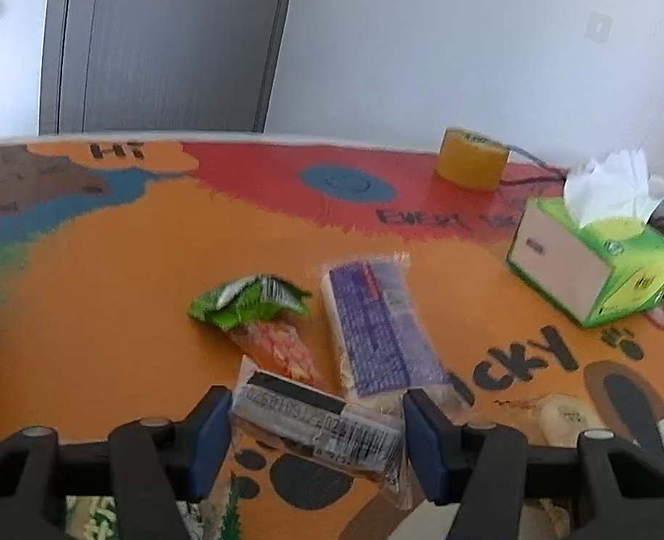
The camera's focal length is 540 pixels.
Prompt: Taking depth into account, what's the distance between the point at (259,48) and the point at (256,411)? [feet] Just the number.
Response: 6.5

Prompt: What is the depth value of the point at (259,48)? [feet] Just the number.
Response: 6.3

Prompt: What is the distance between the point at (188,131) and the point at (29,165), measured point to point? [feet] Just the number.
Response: 5.4

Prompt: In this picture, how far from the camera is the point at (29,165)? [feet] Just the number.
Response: 1.3

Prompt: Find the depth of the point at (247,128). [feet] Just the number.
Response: 6.8

